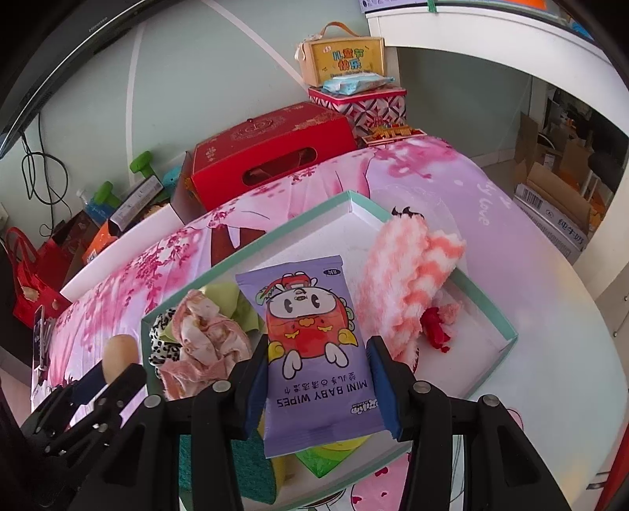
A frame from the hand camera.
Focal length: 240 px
Prompt: Give the 3D distance separating the point at column 213, row 261 and the tray at column 507, row 326. (in cm)
Response: 32.0

Prompt: how much further back is the spotted cloth at column 161, row 346 compared to the point at column 177, row 311
(in cm)
Response: 2.5

Prompt: The crumpled pink cloth at column 205, row 346 — depth, in cm?
Response: 14.8

Prompt: distance camera the fluffy pink towel at column 405, row 283
(in cm)
Response: 13.6

Prompt: please estimate depth for the green cloth at column 228, row 299
(in cm)
Response: 19.7

Prompt: I want to know how far the tray at column 507, row 326 is from the camera. (in cm)
Response: 13.8

Prompt: How far is the wipes pack at column 315, row 346 from me, looking through this camera, in cm?
Response: 10.5

